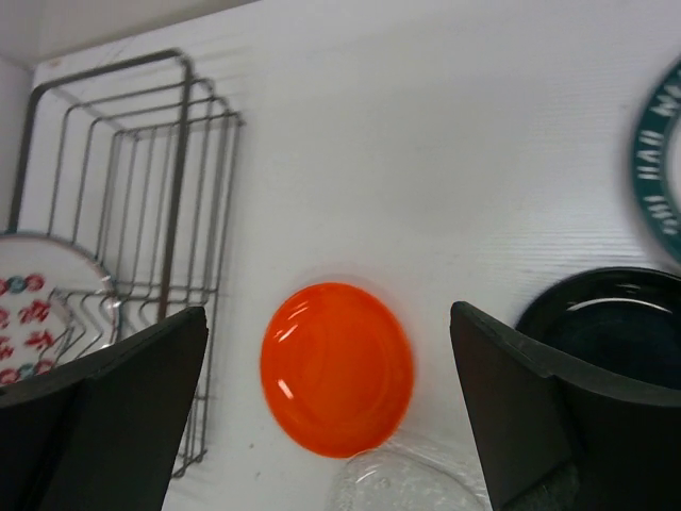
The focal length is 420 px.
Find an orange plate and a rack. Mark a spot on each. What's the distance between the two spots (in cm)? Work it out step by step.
Orange plate: at (336, 366), depth ≈ 38.1 cm
Rack: at (131, 141), depth ≈ 55.5 cm
Difference in the image plane ≈ 37.5 cm
Depth difference = 55.5 - 38.1 = 17.4 cm
Straight-line distance = √(difference in the image plane² + depth difference²) = √(37.5² + 17.4²) = 41.3 cm
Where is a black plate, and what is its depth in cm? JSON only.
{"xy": [613, 318], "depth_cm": 29.1}
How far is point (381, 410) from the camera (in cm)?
35.5
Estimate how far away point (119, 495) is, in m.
0.090
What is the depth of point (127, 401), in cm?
9.4
